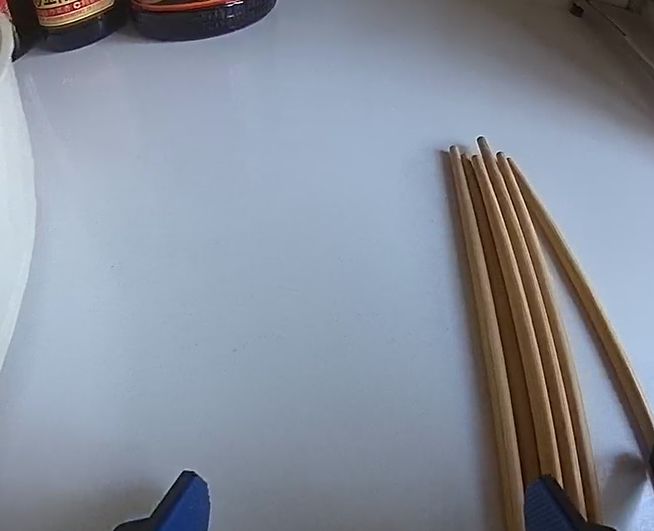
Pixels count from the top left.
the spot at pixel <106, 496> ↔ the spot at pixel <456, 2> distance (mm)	385
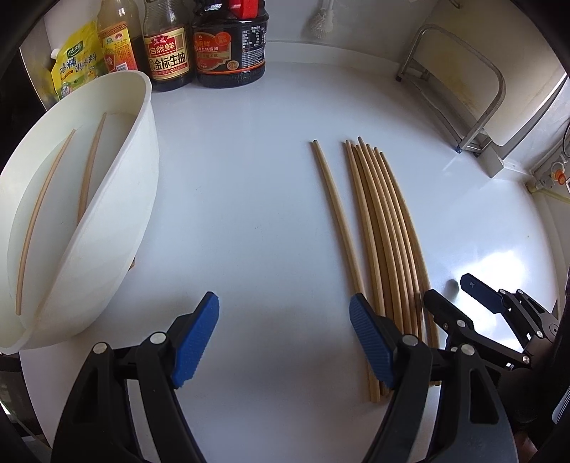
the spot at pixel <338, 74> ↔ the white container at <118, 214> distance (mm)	367
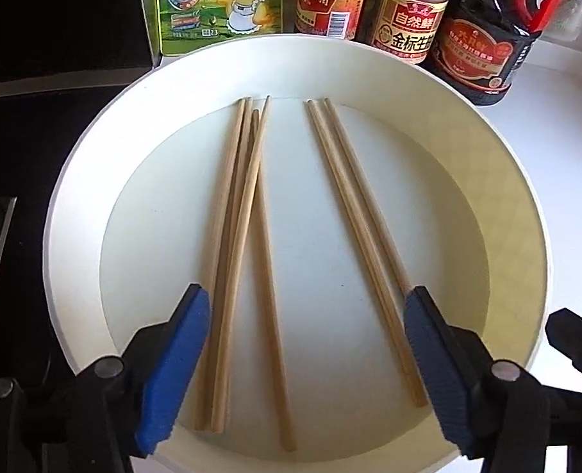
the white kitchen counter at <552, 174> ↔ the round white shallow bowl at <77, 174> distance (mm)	403
